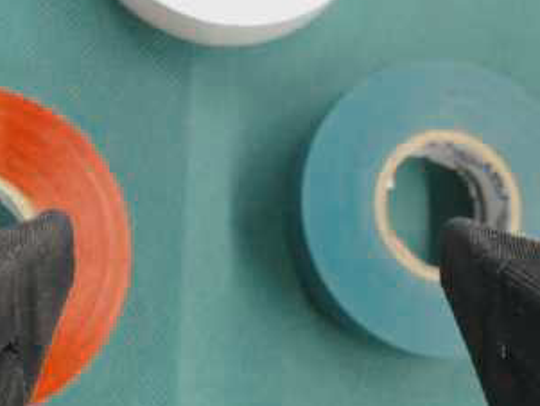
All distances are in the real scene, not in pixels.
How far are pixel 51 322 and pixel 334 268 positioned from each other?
116mm

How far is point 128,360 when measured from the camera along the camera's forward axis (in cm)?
27.0

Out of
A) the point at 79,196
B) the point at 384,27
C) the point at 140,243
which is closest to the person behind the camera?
the point at 79,196

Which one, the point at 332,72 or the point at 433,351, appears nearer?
the point at 433,351

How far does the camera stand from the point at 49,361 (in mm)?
247

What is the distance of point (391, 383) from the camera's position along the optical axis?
0.285 metres

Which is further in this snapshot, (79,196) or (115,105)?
(115,105)

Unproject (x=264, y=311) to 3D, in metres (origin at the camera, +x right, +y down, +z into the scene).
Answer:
(-0.001, 0.027, 0.280)

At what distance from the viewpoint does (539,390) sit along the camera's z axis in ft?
0.452

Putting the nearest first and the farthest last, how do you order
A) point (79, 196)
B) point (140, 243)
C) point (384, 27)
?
point (79, 196) → point (140, 243) → point (384, 27)

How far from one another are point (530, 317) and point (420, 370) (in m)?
0.157

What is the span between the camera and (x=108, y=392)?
26.7 centimetres

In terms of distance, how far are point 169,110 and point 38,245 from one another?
0.136 m

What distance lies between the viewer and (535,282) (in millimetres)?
133

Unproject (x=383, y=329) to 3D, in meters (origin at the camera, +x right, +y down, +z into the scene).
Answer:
(0.026, 0.029, 0.266)

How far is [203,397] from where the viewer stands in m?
0.273

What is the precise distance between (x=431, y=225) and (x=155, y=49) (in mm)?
83

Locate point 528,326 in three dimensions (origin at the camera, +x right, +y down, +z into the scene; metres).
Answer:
(0.030, 0.014, 0.133)

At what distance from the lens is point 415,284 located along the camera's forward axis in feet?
0.885

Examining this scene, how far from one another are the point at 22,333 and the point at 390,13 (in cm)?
18.0

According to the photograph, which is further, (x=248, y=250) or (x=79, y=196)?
(x=248, y=250)

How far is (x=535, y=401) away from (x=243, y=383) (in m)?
0.142

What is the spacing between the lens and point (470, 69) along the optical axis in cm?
28.1
